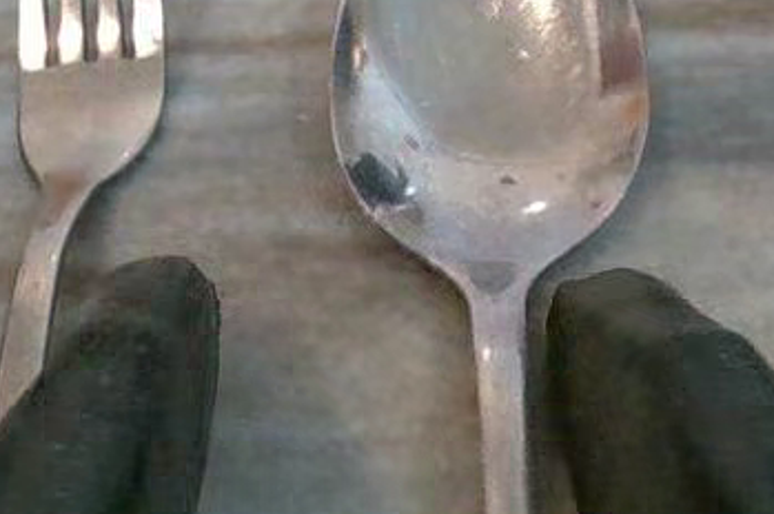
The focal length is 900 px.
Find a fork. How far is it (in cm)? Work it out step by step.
Location: (94, 85)
Edges: (21, 101), (160, 107)
Span in pixels = √((160 − 21)² + (107 − 101)²) = 139 px
True span ≈ 2.0 cm
Depth = focal length × true span ÷ span in pixels = 900 × 2.0 ÷ 139 = 12.9 cm
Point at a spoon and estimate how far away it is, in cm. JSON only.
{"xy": [486, 52], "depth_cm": 11.7}
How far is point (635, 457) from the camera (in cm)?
7.8
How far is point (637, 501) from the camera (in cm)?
7.6
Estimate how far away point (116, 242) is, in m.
0.114
